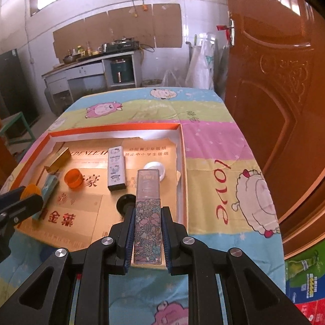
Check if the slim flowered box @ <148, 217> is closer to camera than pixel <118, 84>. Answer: Yes.
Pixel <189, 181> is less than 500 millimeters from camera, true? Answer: Yes.
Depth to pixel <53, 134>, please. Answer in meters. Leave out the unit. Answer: 0.288
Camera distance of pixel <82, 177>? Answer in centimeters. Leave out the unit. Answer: 21.6
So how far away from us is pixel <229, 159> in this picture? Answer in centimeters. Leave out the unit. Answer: 25.4
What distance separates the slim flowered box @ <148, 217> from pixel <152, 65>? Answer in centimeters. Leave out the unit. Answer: 201.2
